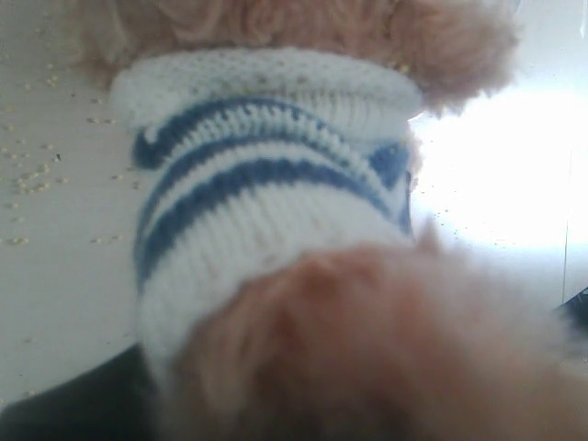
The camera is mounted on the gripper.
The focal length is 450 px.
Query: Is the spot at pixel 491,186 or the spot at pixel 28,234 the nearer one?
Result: spot at pixel 28,234
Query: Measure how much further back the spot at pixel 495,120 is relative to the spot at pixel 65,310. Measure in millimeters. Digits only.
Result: 360
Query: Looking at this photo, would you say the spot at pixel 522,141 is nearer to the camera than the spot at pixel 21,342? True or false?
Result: false
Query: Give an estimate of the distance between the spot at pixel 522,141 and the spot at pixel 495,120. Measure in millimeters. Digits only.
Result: 101
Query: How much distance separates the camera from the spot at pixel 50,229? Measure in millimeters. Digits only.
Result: 187
